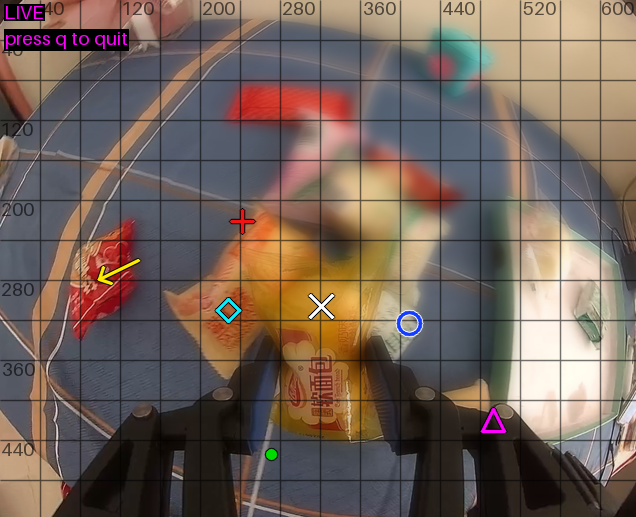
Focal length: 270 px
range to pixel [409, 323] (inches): 7
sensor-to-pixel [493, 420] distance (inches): 2
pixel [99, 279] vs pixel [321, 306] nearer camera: pixel [321, 306]
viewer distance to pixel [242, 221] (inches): 8
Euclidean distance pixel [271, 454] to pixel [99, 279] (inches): 6
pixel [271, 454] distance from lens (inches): 6
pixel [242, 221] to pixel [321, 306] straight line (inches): 5
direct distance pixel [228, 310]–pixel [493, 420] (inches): 5
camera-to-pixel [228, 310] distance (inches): 6
